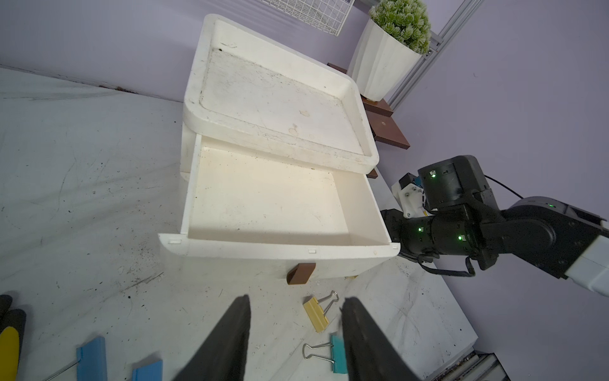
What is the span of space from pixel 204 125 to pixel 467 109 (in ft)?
2.324

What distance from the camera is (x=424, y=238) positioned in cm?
32.5

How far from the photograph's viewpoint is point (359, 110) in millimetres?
374

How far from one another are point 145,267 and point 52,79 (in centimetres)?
45.2

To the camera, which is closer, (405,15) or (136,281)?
(136,281)

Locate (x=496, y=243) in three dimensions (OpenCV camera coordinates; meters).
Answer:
(0.225, 0.060, 0.244)

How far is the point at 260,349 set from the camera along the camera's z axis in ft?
1.115

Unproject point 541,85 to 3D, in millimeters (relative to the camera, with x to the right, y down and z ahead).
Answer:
(553, -217, 486)

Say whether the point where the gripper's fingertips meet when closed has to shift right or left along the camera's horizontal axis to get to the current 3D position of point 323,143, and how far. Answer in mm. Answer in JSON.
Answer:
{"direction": "right", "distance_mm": 34}

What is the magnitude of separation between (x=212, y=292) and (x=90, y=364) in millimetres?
150

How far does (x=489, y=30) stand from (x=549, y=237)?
624mm

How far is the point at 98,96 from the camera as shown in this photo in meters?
0.477

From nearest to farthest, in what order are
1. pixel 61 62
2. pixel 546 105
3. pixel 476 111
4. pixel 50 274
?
pixel 50 274, pixel 61 62, pixel 546 105, pixel 476 111

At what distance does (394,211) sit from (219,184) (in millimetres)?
293

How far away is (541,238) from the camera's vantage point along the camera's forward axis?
0.212 metres

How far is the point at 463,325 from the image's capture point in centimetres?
55.9

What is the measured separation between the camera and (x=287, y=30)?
0.521 meters

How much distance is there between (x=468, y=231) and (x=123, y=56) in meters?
0.716

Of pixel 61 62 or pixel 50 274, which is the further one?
pixel 61 62

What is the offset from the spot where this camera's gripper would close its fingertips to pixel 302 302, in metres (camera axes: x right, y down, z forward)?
(0.004, 0.158, 0.317)

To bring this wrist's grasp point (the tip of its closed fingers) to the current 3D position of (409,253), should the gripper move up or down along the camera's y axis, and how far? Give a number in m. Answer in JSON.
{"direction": "down", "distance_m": 0.053}

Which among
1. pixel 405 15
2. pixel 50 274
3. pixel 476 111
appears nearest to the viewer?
pixel 50 274

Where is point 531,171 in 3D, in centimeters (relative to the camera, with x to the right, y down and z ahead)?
(54.3, -3.4, 49.8)

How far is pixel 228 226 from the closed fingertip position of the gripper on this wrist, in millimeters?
185

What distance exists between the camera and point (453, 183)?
0.282 m

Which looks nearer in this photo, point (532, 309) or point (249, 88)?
point (249, 88)

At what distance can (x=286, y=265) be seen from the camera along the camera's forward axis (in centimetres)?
21.7
